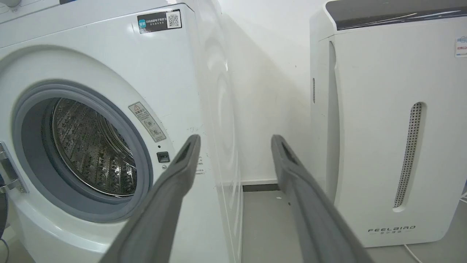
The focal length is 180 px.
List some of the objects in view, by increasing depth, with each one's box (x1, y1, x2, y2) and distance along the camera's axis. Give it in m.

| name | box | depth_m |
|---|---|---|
| white washing machine | [0, 0, 243, 263] | 0.327 |
| white air purifier | [310, 0, 467, 247] | 0.414 |

